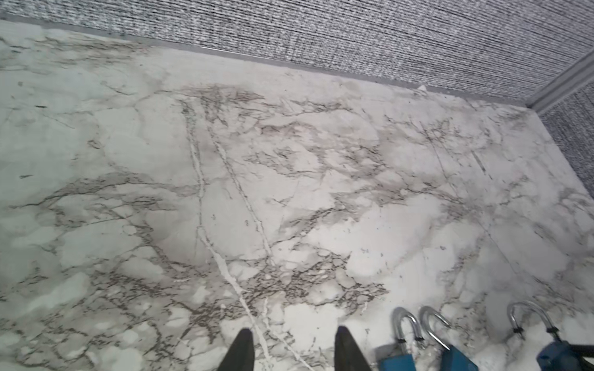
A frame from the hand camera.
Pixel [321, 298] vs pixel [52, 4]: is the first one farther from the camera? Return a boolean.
False
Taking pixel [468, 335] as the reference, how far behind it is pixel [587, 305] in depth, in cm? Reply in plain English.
I'd say 9.2 cm.
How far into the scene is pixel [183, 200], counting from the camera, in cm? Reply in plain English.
Around 27.0 cm.
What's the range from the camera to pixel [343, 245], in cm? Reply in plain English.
30.9 cm.
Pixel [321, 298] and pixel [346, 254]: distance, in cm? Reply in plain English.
It's about 5.7 cm.
